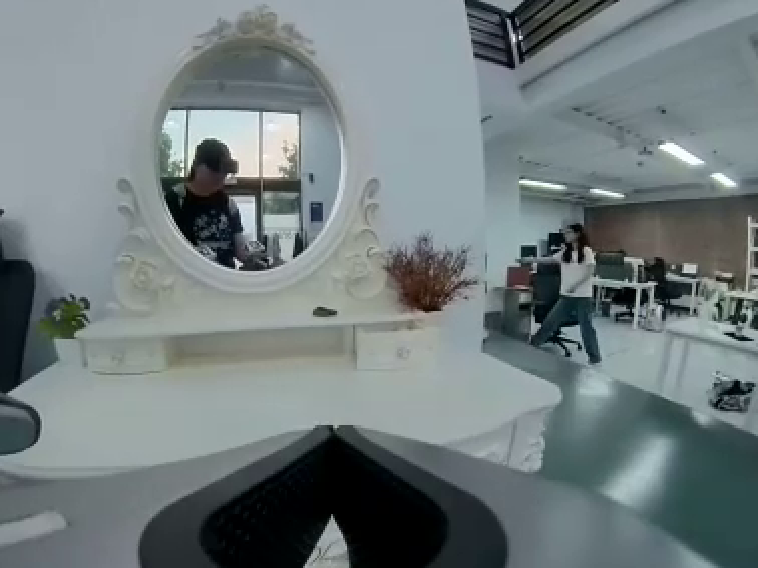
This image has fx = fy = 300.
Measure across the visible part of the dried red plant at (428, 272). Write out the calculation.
Physical size ≈ 19.3 cm
Edges: (398, 287), (467, 254)
Size in the image = √((467 - 398)² + (287 - 254)²) = 76 px
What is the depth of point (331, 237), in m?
0.705
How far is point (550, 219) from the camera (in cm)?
430.9
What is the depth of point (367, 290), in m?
0.743
